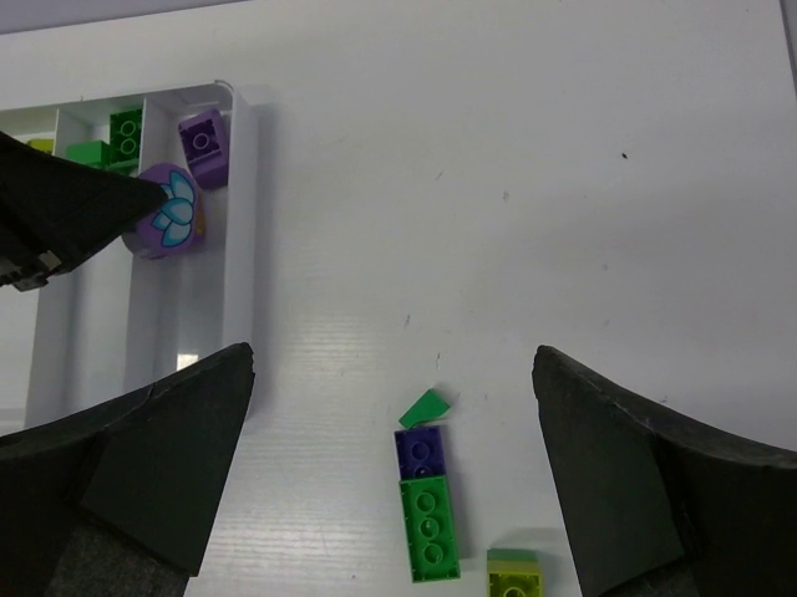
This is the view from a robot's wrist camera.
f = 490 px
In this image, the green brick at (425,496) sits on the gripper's right.
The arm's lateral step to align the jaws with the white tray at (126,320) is 23 cm left.
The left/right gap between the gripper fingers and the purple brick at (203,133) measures 16 cm left.
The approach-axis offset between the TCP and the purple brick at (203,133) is 27 cm.
